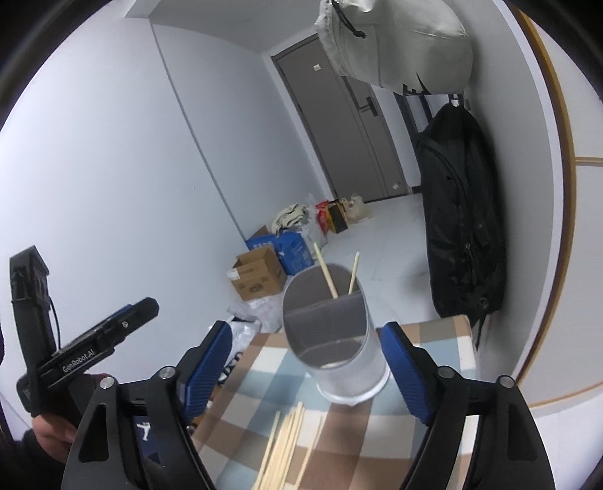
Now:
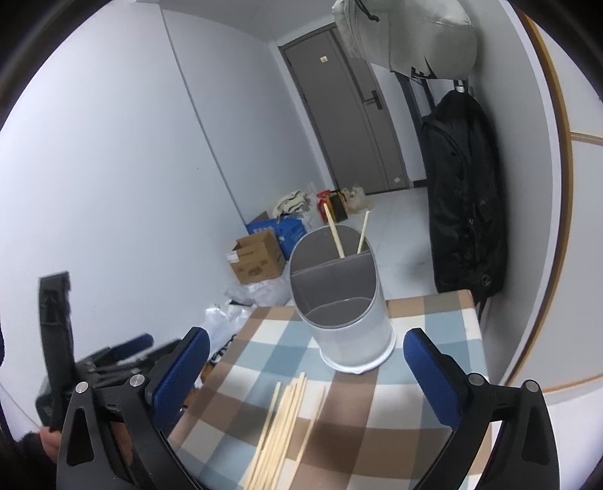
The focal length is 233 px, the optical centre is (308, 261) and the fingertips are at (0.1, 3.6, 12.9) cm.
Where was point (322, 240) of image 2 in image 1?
[314, 279]
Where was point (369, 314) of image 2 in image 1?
[362, 354]
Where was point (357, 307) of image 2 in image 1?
[350, 349]
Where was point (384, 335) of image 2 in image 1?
[378, 369]
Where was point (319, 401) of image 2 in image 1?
[315, 430]
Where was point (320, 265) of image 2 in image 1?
[313, 306]
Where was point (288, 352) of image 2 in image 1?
[286, 381]
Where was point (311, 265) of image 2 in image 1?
[304, 305]
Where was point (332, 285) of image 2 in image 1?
[325, 325]
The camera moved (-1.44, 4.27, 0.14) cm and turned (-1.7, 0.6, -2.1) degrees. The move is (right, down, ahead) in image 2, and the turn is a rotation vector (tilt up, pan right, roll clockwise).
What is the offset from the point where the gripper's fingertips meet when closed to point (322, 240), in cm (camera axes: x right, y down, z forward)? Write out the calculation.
In image 1: (314, 279)
Lens distortion: small
Without the rotation = (314, 279) rotated by (1.7, -0.6, 2.1) degrees = (311, 272)
Shift in y = 272 - 240 = 32 px
Pixels from centre = 272 - 261 = 11 px
Depth = (focal length * move down - pixels from centre * move ahead) / shift = (233 * 4.27 - 11 * 0.14) / 32 = (994.91 - 1.54) / 32 = 993.37 / 32 = 31.0 cm
Right of the camera = (x - centre x) * depth / focal length = (322 - 308) * 31.0 / 233 = 1.9 cm
Down from the camera = (y - centre y) * depth / focal length = (240 - 261) * 31.0 / 233 = -2.8 cm
Offset = (right, down, depth) - fingertips = (1.9, -2.8, 31.0) - (0.1, 3.6, 12.9) = (1.8, -6.4, 18.1) cm
If I closed now, would that point be between the fingertips? no
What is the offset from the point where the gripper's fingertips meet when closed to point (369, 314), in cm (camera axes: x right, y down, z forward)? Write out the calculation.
In image 1: (362, 354)
Lens distortion: too large to triangulate
Depth: about 24.0 cm
Right of the camera: about 6.6 cm
Down from the camera: about 5.7 cm
Offset = (right, down, depth) - fingertips = (6.6, 5.7, 24.0) - (0.1, 3.6, 12.9) = (6.5, 2.1, 11.1) cm
If I closed now, would that point be between the fingertips? no
